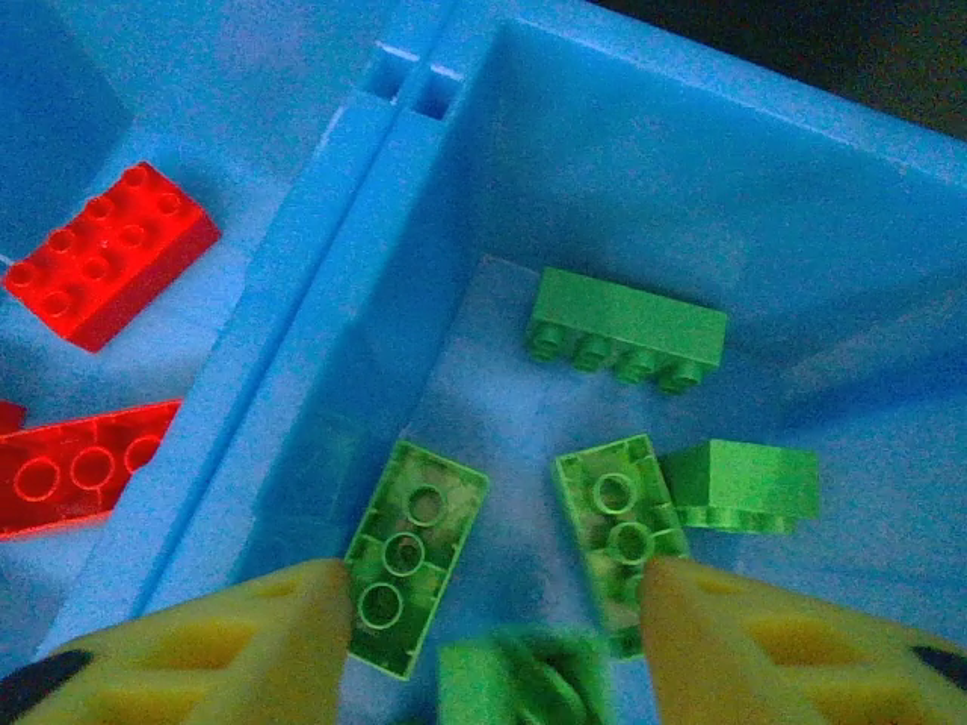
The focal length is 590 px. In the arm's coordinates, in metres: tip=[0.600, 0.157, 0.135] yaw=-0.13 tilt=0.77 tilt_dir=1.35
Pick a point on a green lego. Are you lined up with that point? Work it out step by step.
Green lego: pixel (612, 490)
Where the gripper would land if lowered vertically: (466, 569)
Offset right in the image ≈ 0.047 m
Offset up in the image ≈ 0.024 m
Image right, in the arm's axes = (cos(yaw), sin(yaw)) = (cos(-0.13), sin(-0.13)) = (0.992, -0.130)
Image up, in the arm's axes = (-sin(yaw), cos(yaw)) = (0.130, 0.992)
Move = offset right × image right + offset up × image up = 0.047 × (0.992, -0.130) + 0.024 × (0.130, 0.992) = (0.050, 0.018) m
Goal = tip + move = (0.600, 0.157) + (0.050, 0.018) = (0.650, 0.175) m
Distance to move = √(0.050² + 0.018²) = 0.053 m
Lined up (within 0.02 m)? 0.053 ≥ 0.02, so no
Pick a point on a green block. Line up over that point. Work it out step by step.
Green block: pixel (414, 527)
Where the gripper would land if lowered vertically: (466, 569)
Offset right in the image ≈ -0.017 m
Offset up in the image ≈ 0.013 m
Image right, in the arm's axes = (cos(yaw), sin(yaw)) = (cos(-0.13), sin(-0.13)) = (0.992, -0.130)
Image up, in the arm's axes = (-sin(yaw), cos(yaw)) = (0.130, 0.992)
Move = offset right × image right + offset up × image up = -0.017 × (0.992, -0.130) + 0.013 × (0.130, 0.992) = (-0.015, 0.015) m
Goal = tip + move = (0.600, 0.157) + (-0.015, 0.015) = (0.585, 0.172) m
Distance to move = √((-0.015)² + 0.015²) = 0.021 m
Lined up already (within 0.02 m)? 0.021 ≥ 0.02, so no
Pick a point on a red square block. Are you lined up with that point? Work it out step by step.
Red square block: pixel (95, 272)
Where the gripper would land if lowered vertically: (466, 569)
Offset right in the image ≈ -0.127 m
Offset up in the image ≈ 0.097 m
Image right, in the arm's axes = (cos(yaw), sin(yaw)) = (cos(-0.13), sin(-0.13)) = (0.992, -0.130)
Image up, in the arm's axes = (-sin(yaw), cos(yaw)) = (0.130, 0.992)
Move = offset right × image right + offset up × image up = -0.127 × (0.992, -0.130) + 0.097 × (0.130, 0.992) = (-0.113, 0.113) m
Goal = tip + move = (0.600, 0.157) + (-0.113, 0.113) = (0.487, 0.270) m
Distance to move = √((-0.113)² + 0.113²) = 0.160 m
Lined up (within 0.02 m)? 0.160 ≥ 0.02, so no
